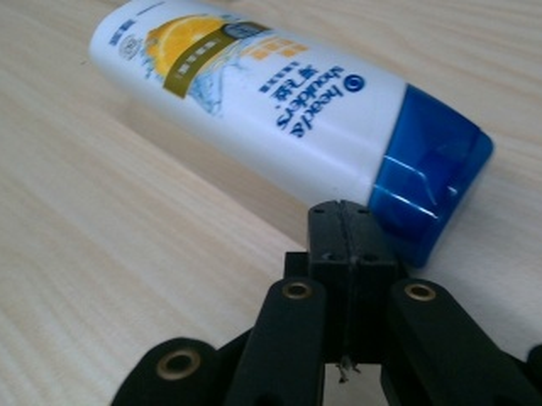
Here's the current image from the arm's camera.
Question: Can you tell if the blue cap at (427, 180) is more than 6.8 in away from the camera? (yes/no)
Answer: No

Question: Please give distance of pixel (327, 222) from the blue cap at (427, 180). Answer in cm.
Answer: 3.5 cm

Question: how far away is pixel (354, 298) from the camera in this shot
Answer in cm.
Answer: 7.4 cm

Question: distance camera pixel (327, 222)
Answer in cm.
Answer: 8.9 cm

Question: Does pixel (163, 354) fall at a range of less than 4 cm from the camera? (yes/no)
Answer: No

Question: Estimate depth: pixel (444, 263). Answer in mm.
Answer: 116 mm

